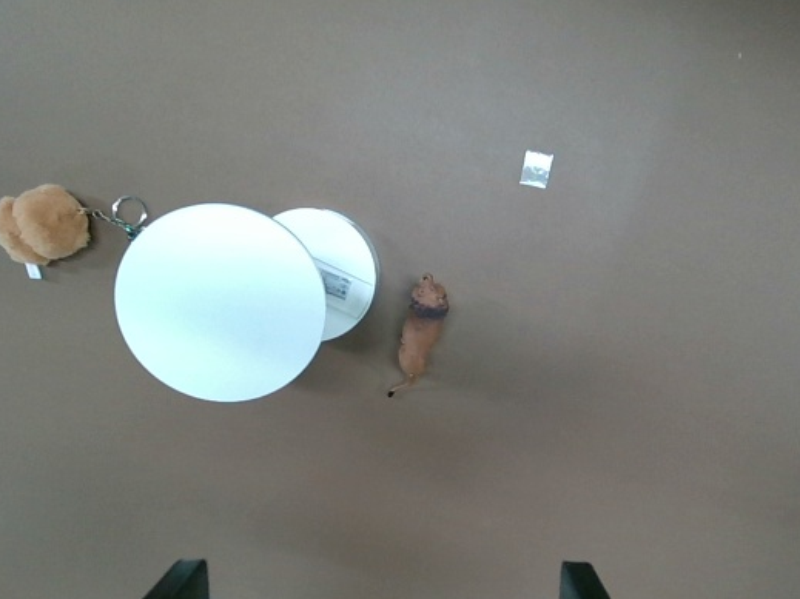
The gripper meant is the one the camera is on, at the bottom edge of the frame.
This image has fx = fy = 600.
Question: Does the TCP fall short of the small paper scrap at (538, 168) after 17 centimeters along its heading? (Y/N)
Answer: Y

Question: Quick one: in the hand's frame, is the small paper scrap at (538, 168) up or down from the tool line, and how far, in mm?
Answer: Shift 190 millimeters up.

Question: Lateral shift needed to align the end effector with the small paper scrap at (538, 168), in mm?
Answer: Should be 111 millimeters right.

